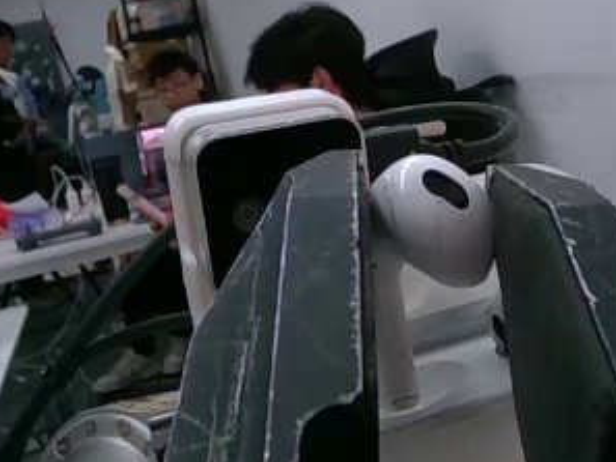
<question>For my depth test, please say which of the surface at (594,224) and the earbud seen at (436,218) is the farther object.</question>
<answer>the earbud seen at (436,218)</answer>
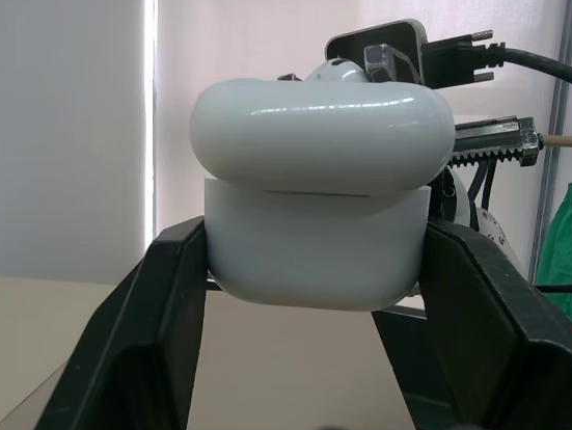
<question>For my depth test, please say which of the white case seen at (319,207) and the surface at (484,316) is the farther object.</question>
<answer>the white case seen at (319,207)</answer>
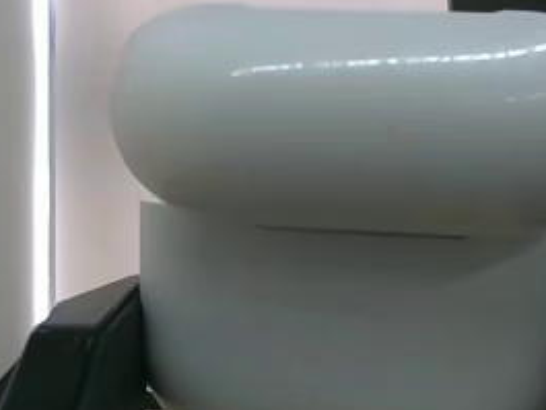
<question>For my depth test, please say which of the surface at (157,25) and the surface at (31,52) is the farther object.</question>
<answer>the surface at (31,52)</answer>
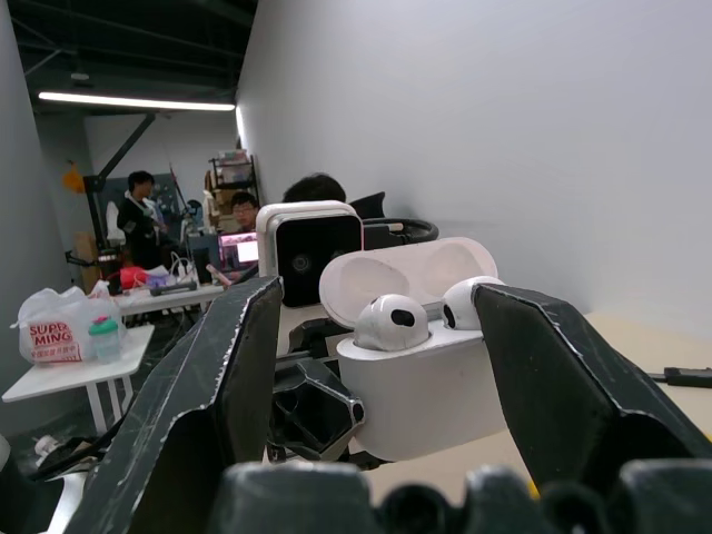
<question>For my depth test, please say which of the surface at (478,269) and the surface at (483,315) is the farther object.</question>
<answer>the surface at (478,269)</answer>
